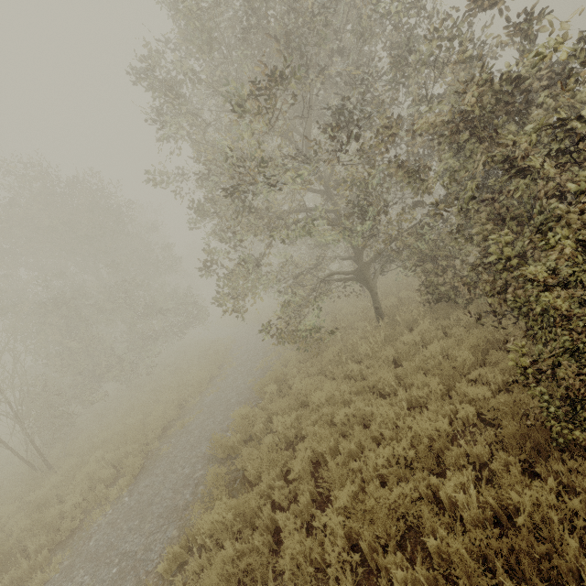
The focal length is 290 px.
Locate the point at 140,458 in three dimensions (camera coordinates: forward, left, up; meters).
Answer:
(8.70, 4.53, -4.91)

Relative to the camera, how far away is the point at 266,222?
26.7ft

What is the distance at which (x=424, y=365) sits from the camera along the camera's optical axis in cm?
698

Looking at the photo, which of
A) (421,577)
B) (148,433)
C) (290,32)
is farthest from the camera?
(148,433)

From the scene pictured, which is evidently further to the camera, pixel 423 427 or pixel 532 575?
pixel 423 427

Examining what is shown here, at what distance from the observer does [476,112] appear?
4148mm

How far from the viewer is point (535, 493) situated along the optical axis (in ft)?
10.2

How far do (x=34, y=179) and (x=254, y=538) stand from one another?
1870 cm

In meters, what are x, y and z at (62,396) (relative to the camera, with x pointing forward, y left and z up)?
(14.20, 11.16, -4.99)

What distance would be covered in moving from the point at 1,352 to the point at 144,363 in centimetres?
618

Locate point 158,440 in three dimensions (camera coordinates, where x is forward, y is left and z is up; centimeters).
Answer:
(1005, 460, -507)

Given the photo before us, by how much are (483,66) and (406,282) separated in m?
10.5

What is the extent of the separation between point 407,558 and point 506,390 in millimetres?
3584

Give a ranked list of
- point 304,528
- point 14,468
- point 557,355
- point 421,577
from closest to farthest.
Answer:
point 557,355
point 421,577
point 304,528
point 14,468

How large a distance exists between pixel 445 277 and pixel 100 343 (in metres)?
18.1

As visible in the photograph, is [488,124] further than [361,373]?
No

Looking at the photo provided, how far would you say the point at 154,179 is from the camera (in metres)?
8.66

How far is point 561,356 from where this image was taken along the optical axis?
2.62m

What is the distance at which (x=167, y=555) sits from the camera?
491 centimetres

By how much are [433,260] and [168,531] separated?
32.0ft

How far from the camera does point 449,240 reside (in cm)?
805

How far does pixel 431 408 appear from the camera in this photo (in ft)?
18.4

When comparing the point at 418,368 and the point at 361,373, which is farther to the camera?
the point at 361,373
